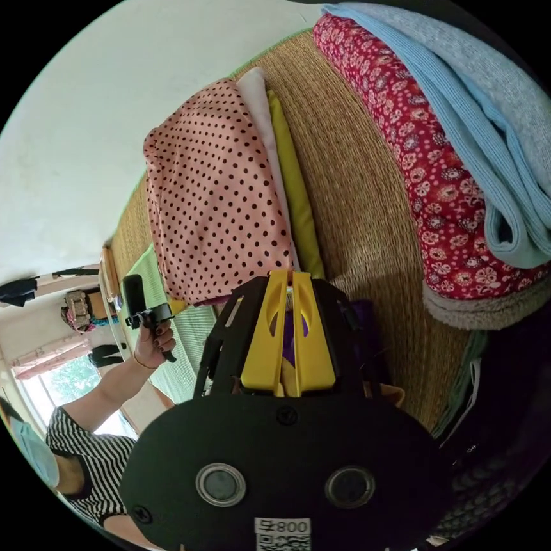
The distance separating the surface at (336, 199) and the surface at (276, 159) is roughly 8 cm.
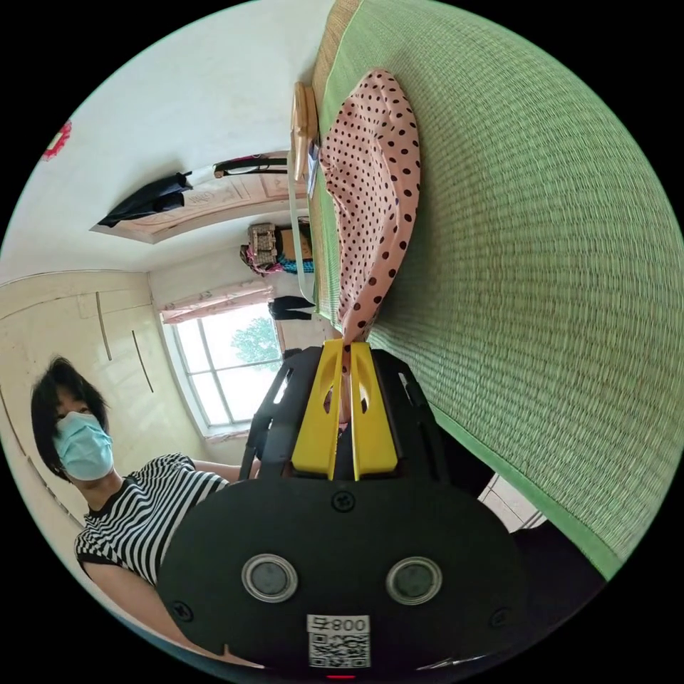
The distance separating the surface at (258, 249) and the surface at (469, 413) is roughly 227 cm.
